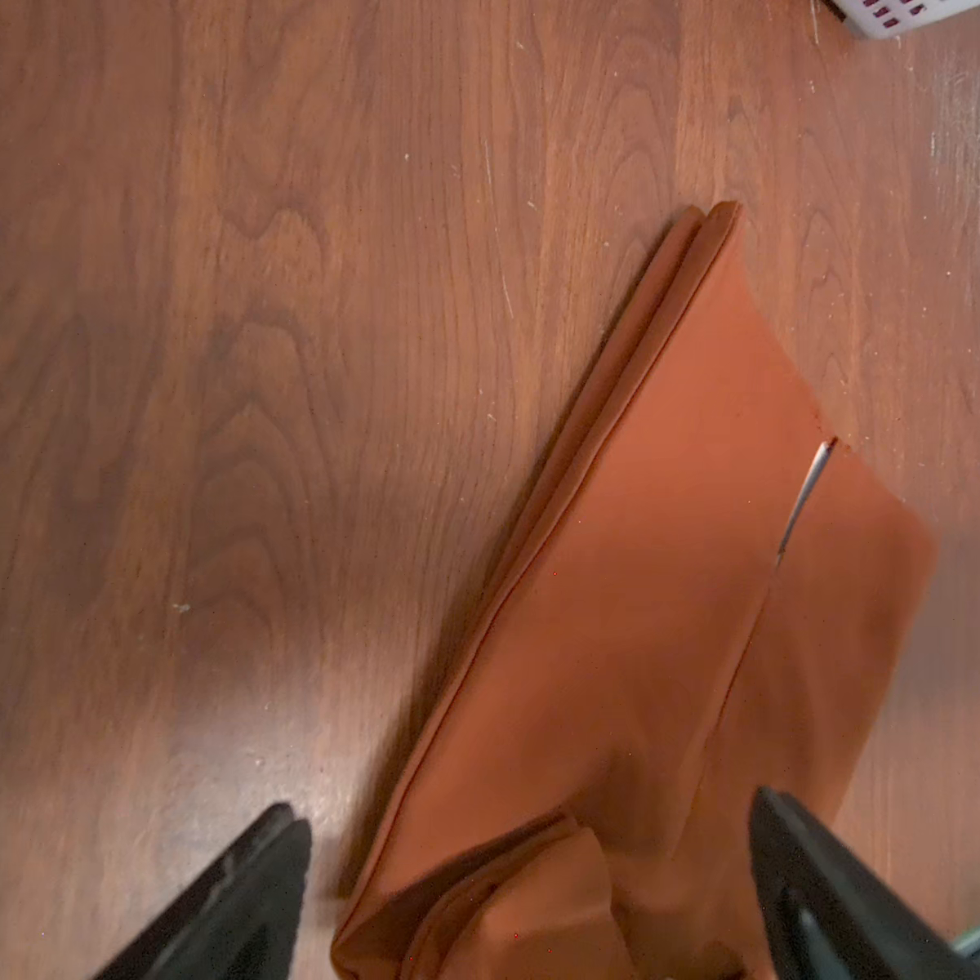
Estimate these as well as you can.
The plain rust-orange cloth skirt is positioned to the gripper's right.
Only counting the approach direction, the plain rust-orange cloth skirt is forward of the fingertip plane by 11.6 cm.
